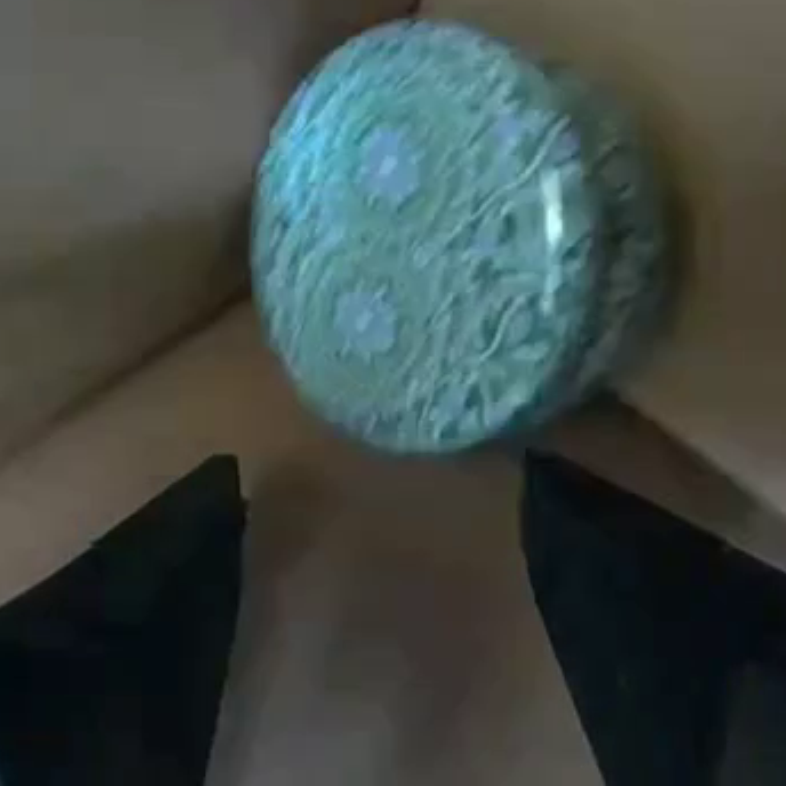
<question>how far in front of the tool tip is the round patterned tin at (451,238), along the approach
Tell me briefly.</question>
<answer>1.3 centimeters.</answer>
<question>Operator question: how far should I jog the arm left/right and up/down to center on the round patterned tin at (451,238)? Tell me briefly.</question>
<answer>Roughly 0.8 centimeters to the right and 3.6 centimeters up.</answer>
